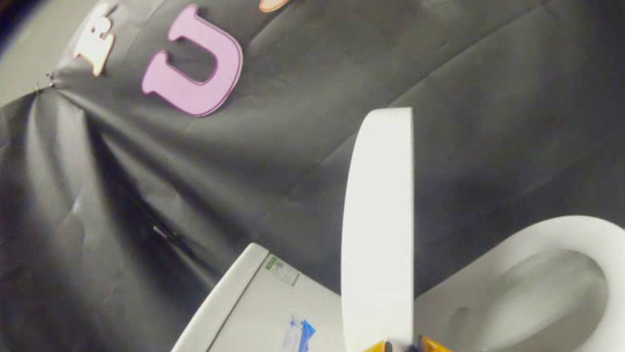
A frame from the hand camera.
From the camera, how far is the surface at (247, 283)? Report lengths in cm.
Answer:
43.7 cm
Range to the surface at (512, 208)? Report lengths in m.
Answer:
0.597 m
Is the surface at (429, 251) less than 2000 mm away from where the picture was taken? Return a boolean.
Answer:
True
